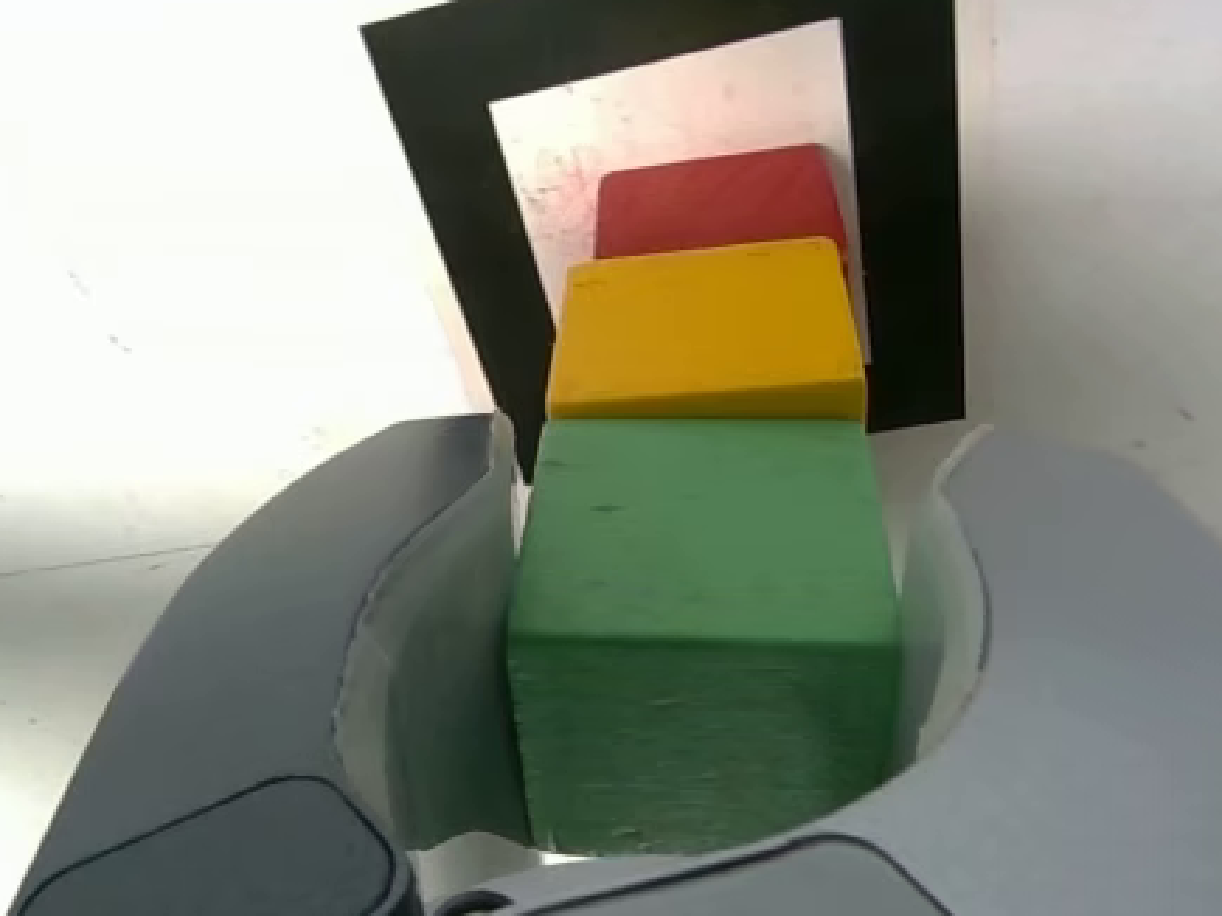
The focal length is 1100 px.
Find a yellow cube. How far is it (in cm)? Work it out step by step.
Position in the image: (737, 330)
Edge pixels: (561, 326), (855, 328)
Span in pixels = sqrt((855 - 561)^2 + (328 - 326)^2) = 294 px
True span ≈ 3.9 cm
Distance = focal length * true span / span in pixels = 1100 * 3.9 / 294 = 14.6 cm
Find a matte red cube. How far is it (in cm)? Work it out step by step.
Position in the image: (757, 195)
Edge pixels: (600, 198), (838, 206)
Span in pixels = sqrt((838 - 600)^2 + (206 - 198)^2) = 238 px
True span ≈ 4.2 cm
Distance = focal length * true span / span in pixels = 1100 * 4.2 / 238 = 19.4 cm
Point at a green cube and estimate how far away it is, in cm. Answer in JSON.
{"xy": [706, 653], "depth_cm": 10.5}
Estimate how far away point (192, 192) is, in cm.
21.4
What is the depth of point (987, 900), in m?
0.057
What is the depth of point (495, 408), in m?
0.242
